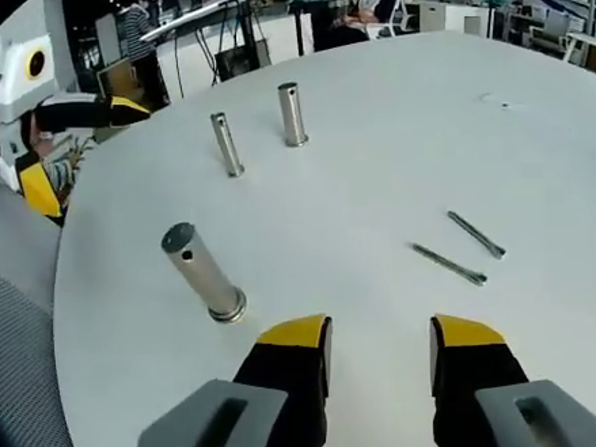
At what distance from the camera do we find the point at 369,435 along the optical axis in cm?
10.5

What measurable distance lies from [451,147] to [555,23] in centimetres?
492.4

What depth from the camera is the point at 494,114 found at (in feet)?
0.911

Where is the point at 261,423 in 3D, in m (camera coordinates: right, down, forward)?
(-0.012, 0.048, 0.057)

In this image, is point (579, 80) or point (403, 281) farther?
point (579, 80)

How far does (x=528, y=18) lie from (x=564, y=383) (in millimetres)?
5299

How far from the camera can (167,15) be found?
3.270 meters

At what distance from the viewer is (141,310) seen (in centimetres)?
18.2

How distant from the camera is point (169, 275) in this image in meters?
0.201

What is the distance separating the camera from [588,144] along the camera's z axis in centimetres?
20.1

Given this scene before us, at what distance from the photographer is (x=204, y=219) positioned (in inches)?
9.38

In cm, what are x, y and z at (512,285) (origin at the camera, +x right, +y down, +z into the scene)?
(12.5, 4.2, 13.5)

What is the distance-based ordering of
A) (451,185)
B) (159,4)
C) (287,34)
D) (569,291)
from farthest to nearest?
1. (159,4)
2. (287,34)
3. (451,185)
4. (569,291)

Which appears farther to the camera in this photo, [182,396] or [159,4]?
[159,4]

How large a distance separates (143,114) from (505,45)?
961 millimetres

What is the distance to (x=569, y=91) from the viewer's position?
1.018 ft

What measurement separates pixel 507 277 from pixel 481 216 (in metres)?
0.056

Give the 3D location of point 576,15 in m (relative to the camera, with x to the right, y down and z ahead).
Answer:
(3.844, -3.010, 1.770)

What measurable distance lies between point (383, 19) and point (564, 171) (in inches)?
94.53

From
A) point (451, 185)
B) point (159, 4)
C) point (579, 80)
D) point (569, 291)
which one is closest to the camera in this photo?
point (569, 291)

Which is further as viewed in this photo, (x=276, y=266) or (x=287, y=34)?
(x=287, y=34)

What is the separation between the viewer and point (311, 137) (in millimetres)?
299

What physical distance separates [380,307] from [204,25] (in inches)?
30.30
